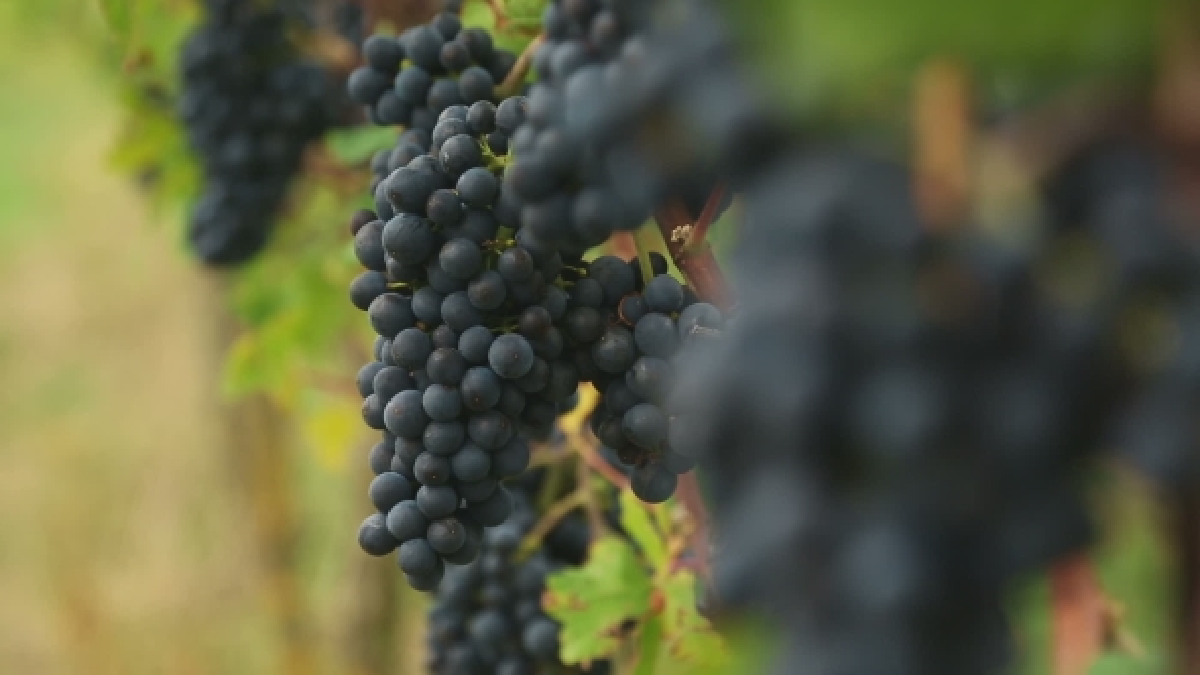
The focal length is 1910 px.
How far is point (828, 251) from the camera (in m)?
0.36
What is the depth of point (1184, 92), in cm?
35.1
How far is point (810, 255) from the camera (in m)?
0.36
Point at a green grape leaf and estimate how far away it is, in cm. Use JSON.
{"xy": [598, 600], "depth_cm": 68.1}
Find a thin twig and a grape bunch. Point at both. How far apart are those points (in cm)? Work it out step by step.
Thin twig: at (692, 259), depth ≈ 54.1 cm
Grape bunch: at (452, 346), depth ≈ 53.8 cm
Offset in the image plane ≈ 7.2 cm
Depth offset = 54.1 - 53.8 = 0.3 cm
Straight-line distance = √(offset in the image plane² + depth offset²) = √(7.2² + 0.3²) = 7.2 cm
